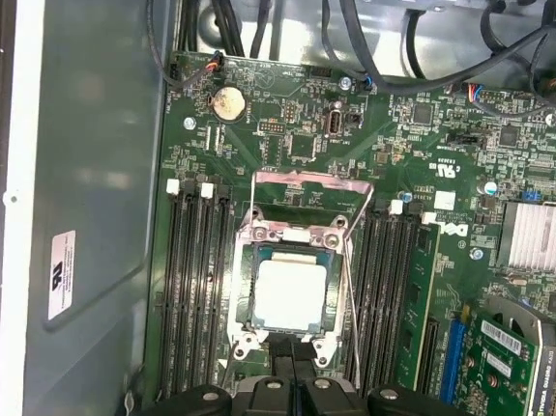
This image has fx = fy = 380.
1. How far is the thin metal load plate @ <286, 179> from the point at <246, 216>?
My estimate is 3.6 centimeters.
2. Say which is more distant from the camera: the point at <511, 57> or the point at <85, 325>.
Probably the point at <511, 57>.
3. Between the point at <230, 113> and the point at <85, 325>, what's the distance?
Looks like 14.4 centimeters.
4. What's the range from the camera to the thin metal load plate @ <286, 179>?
The thin metal load plate @ <286, 179> sits about 24.9 centimeters away.
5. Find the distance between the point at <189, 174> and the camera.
It's 24.7 centimeters away.
